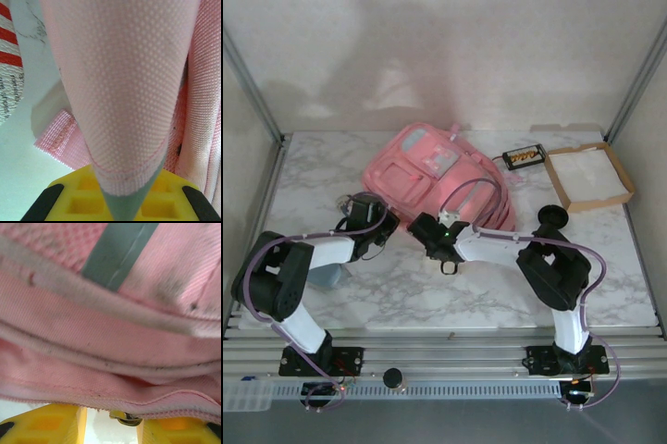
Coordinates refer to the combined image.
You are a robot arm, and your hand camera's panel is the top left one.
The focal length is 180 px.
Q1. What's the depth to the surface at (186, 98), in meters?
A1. 0.090

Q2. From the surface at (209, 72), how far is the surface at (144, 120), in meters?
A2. 0.047

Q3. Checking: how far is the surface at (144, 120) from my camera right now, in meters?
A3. 0.047

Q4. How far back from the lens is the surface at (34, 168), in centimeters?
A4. 10.1

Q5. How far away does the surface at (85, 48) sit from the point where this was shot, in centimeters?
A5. 4.2

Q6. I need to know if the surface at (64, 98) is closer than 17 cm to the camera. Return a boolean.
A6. True

